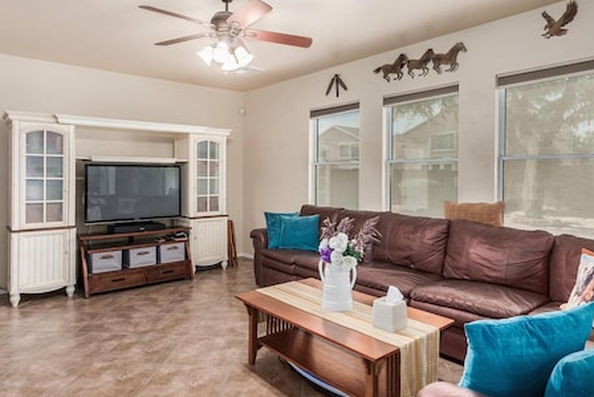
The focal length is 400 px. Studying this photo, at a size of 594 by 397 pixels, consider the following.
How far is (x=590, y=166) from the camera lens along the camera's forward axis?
3084 millimetres

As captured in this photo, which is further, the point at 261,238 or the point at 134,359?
the point at 261,238

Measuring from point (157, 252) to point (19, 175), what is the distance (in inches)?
64.7

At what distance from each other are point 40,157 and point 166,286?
1960mm

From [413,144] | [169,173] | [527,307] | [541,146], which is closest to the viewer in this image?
[527,307]

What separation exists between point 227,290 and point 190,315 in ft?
2.78

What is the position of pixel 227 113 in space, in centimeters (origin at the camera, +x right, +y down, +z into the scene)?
(-108, -133, 612)

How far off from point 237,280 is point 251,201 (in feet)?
5.12

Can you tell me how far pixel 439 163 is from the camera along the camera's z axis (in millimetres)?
4001

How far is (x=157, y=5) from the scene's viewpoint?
296 cm

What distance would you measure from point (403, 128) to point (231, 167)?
115 inches

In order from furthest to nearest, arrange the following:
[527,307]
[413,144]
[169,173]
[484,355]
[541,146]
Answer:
[169,173]
[413,144]
[541,146]
[527,307]
[484,355]

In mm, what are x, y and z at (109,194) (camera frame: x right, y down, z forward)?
(-2196, -55, 4645)

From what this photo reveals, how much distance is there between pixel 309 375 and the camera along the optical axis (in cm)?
250

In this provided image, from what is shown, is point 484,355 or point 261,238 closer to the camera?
point 484,355

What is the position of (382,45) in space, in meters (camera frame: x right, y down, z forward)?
(0.88, -1.58, 4.05)

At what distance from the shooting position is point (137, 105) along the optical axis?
205 inches

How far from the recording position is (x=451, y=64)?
372 centimetres

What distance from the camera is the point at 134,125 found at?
4.66 m

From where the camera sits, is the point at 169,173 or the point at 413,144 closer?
the point at 413,144

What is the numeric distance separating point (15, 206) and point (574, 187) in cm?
509

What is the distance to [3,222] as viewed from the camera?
172 inches

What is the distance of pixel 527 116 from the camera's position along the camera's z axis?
3405 mm
